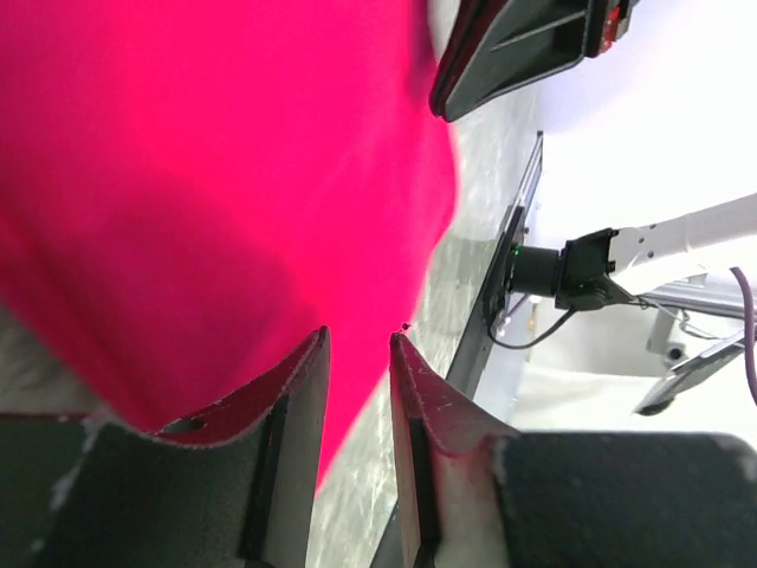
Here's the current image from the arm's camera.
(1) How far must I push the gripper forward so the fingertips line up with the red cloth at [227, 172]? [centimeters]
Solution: 4.1 centimetres
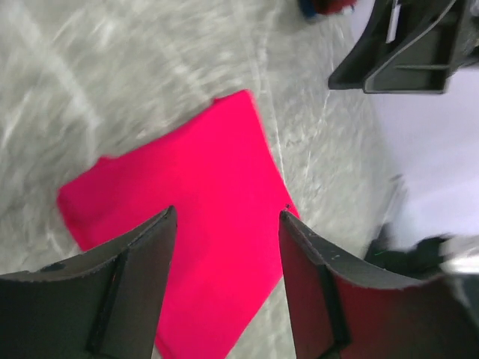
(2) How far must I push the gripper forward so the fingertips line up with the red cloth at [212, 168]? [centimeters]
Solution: 11.9 centimetres
